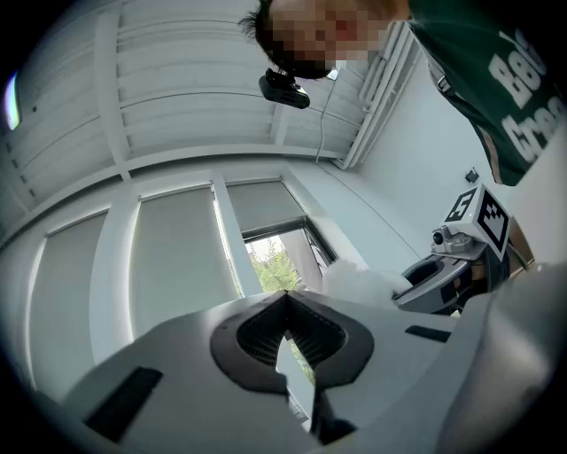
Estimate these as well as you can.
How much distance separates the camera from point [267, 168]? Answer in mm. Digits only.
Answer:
1506
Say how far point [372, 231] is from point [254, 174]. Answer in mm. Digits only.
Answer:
1412
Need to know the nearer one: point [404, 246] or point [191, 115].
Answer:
point [191, 115]
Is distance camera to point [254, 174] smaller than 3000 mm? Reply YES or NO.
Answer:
YES
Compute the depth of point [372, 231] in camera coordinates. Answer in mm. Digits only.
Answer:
1172
